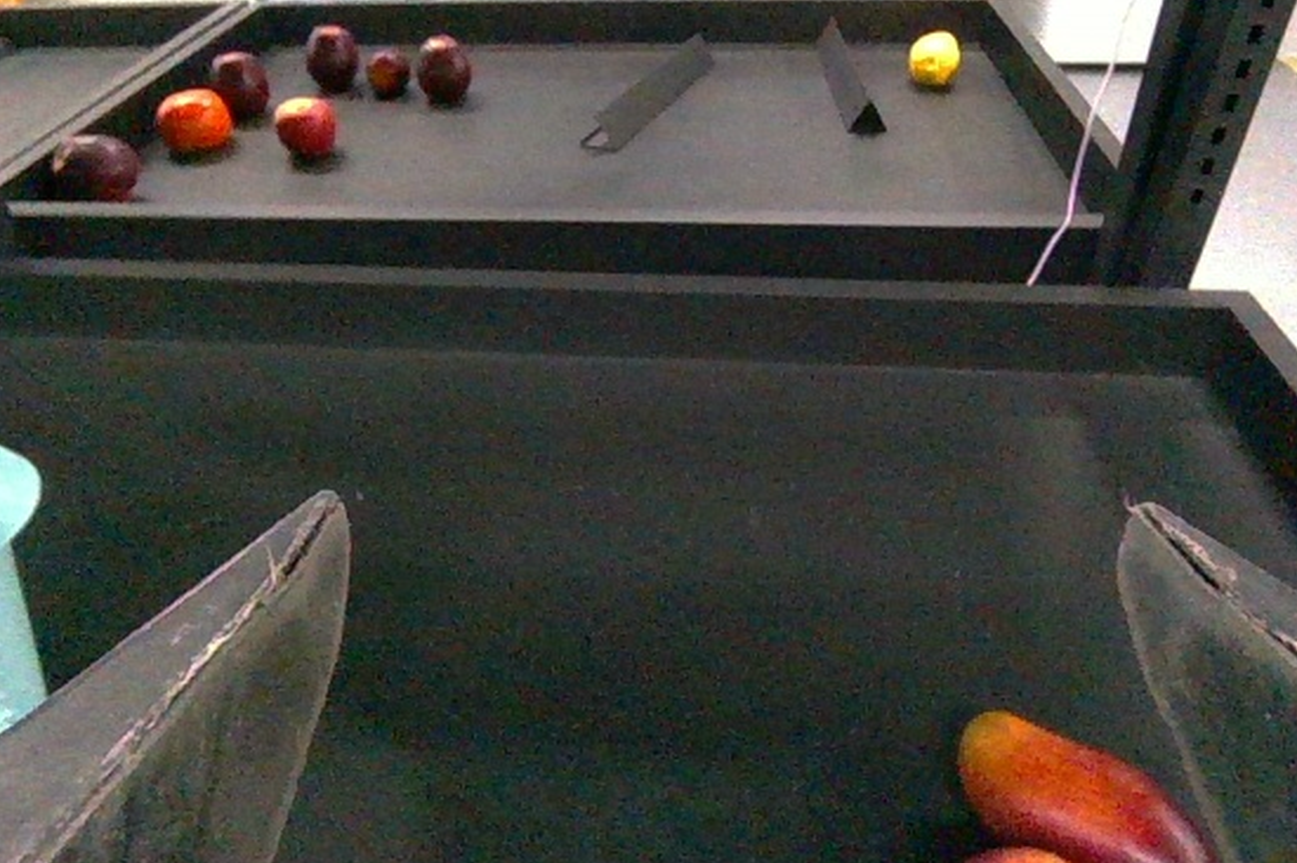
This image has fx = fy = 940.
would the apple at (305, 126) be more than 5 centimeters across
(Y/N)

Y

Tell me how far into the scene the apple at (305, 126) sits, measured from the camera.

1139 millimeters

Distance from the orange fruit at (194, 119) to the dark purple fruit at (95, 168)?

168 millimeters

